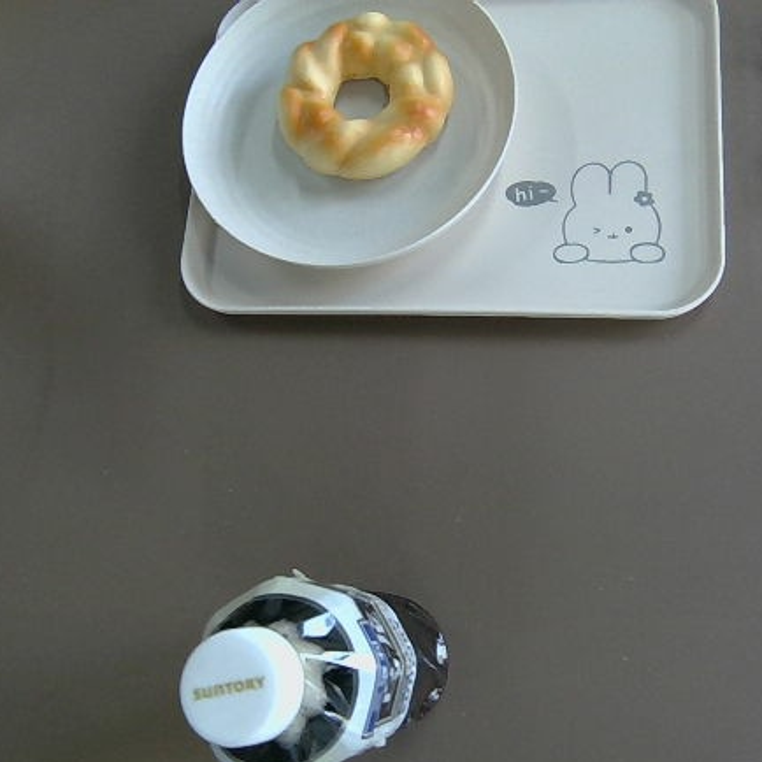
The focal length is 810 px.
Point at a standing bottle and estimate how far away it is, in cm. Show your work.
Location: (308, 682)
Endpoints: (254, 586), (363, 750)
Apparent size = sqrt((363 - 254)^2 + (750 - 586)^2) = 197 px
Physical size ≈ 6.1 cm
Depth = focal length * physical size / apparent size = 810 * 6.1 / 197 = 25.1 cm
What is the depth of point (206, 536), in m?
0.45
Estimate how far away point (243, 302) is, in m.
0.48
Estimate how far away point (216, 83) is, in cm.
49.7
